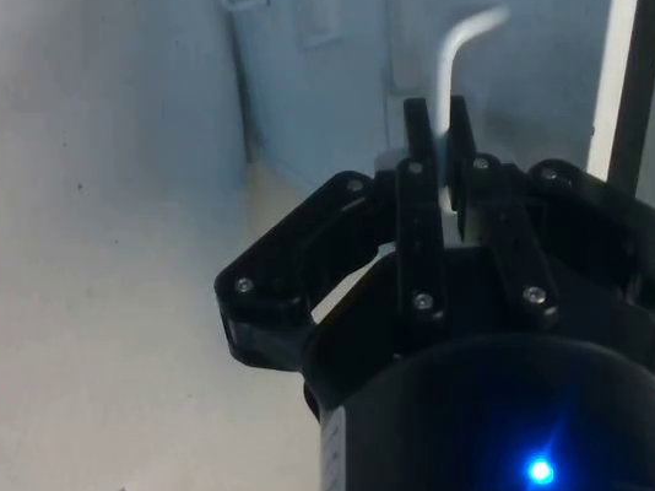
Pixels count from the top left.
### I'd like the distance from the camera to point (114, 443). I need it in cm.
64.2 centimetres

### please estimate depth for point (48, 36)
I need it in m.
0.449 metres

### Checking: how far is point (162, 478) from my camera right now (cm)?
69.7 centimetres

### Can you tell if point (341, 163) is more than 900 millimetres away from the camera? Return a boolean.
false

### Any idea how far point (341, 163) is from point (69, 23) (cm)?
18.3 centimetres

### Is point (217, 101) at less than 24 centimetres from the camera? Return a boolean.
false

